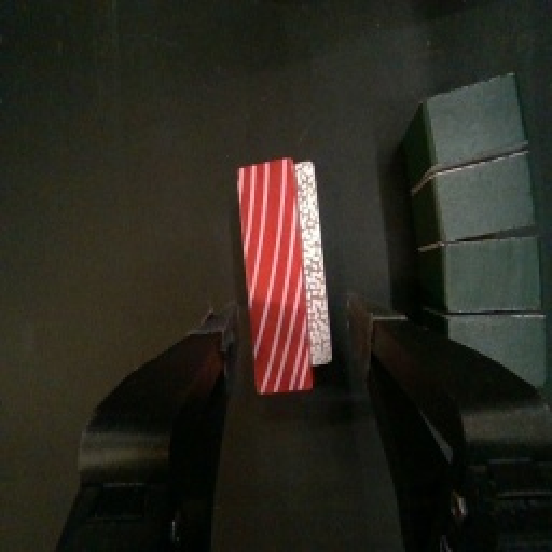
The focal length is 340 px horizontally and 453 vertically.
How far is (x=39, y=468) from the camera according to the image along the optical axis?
18.7cm

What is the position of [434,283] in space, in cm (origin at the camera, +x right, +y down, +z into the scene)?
(6.6, 0.3, 14.2)

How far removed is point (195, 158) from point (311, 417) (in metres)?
0.119

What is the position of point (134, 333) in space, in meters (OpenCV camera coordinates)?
(-0.078, 0.024, 0.184)

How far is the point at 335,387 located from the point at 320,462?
29 millimetres

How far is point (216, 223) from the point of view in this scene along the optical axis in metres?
0.181

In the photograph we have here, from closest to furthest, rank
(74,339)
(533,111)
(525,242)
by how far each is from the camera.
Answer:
(525,242) < (533,111) < (74,339)

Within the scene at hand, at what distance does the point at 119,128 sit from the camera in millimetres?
192

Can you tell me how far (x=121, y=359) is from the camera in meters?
0.184

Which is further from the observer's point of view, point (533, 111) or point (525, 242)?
point (533, 111)

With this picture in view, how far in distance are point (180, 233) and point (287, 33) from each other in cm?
10.0

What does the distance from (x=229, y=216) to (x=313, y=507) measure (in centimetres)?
11.9

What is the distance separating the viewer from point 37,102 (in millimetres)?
200

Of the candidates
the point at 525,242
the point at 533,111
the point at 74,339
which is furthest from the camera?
the point at 74,339

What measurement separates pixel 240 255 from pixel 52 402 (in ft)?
0.406

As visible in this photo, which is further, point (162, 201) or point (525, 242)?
point (162, 201)

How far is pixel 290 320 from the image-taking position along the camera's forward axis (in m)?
0.145

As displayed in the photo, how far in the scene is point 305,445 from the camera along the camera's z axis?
0.553 feet

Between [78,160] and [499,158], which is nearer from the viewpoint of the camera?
[499,158]

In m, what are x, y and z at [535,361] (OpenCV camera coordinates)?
(0.097, 0.024, 0.125)

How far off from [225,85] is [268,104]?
0.085 ft

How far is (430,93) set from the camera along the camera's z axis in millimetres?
169

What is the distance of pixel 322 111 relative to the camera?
0.176m
